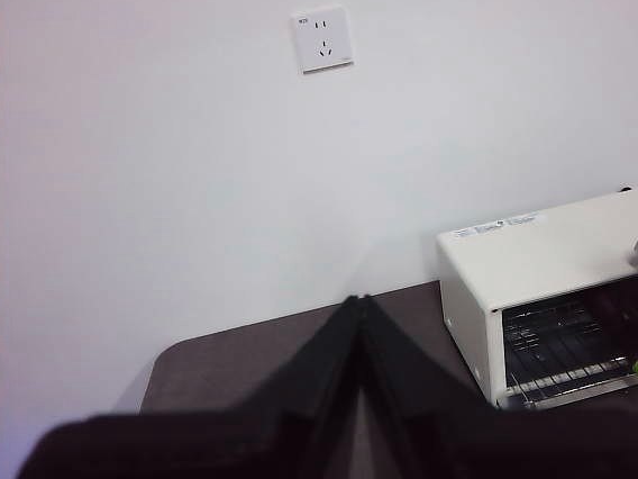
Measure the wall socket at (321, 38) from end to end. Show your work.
Real span ≈ 9.3 cm
Edges: (315, 9), (327, 68)
Span in the image = √((327 - 315)² + (68 - 9)²) = 60 px
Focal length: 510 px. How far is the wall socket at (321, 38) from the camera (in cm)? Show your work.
Distance from the camera = focal length × real span / span in the image = 510 × 9.3 / 60 = 79.0 cm
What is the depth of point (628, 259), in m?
0.671
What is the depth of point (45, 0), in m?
0.746
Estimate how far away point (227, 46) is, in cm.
81.2
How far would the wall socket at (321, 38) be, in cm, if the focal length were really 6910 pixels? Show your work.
Distance from the camera = focal length × real span / span in the image = 6910 × 9.3 / 60 = 1071.1 cm
